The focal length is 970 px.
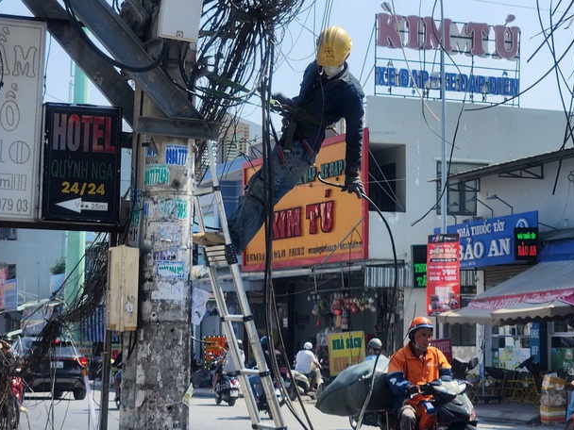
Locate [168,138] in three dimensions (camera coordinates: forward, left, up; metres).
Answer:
(7.17, 0.88, 0.57)

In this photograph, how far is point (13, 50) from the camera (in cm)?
775

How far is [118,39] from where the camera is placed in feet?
23.3

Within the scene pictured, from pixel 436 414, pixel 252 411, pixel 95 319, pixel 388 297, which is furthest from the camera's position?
pixel 388 297

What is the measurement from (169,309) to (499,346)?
72.2ft

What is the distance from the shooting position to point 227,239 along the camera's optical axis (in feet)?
23.5

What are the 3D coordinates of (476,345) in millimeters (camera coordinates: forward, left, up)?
(28120, -5490, -3793)

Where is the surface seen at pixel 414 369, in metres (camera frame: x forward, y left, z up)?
(8.39, -1.11, -1.34)

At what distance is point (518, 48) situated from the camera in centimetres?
3499

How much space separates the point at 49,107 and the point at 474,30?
28.2 metres

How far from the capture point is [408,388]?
316 inches

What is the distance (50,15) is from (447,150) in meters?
24.8

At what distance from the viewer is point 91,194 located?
25.4 ft

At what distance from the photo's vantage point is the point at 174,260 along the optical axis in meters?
7.09

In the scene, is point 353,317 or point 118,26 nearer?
point 118,26

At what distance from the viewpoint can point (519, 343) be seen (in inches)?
1046

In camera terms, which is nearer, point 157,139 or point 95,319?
point 157,139

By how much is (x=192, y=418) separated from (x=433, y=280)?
8.15m

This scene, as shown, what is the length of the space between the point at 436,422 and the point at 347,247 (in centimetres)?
2251

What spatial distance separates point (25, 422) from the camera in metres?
17.3

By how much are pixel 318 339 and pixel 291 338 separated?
4.68 m

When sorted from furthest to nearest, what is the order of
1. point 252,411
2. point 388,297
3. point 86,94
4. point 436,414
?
point 388,297 > point 86,94 > point 436,414 > point 252,411

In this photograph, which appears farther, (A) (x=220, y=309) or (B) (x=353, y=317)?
(B) (x=353, y=317)
